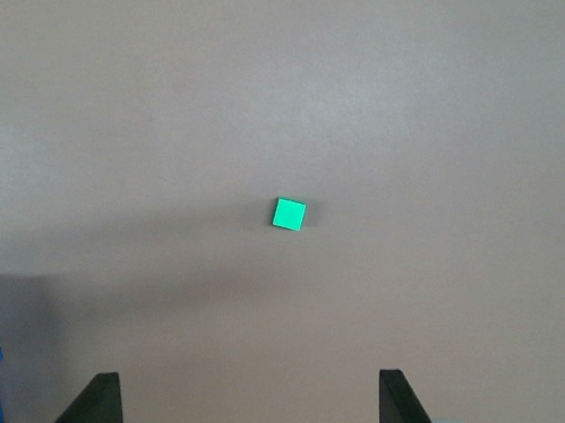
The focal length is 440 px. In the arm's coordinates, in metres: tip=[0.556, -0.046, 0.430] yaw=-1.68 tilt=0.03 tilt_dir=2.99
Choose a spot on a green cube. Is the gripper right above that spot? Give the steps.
Green cube: pixel (289, 212)
Spot straight below the gripper: (269, 217)
Gap right in the image ≈ 0.027 m
Gap up in the image ≈ 0.011 m
Image right, in the arm's axes = (cos(yaw), sin(yaw)) = (cos(-1.68), sin(-1.68)) = (-0.109, -0.994)
Image up, in the arm's axes = (-sin(yaw), cos(yaw)) = (0.994, -0.109)
Move = gap right × image right + gap up × image up = 0.027 × (-0.109, -0.994) + 0.011 × (0.994, -0.109) = (0.008, -0.028) m
New position = tip + move = (0.556, -0.046) + (0.008, -0.028) = (0.564, -0.074) m
Length of the move = √(0.008² + (-0.028)²) = 0.029 m
Lined up (within 0.02 m)? 0.029 ≥ 0.02, so no
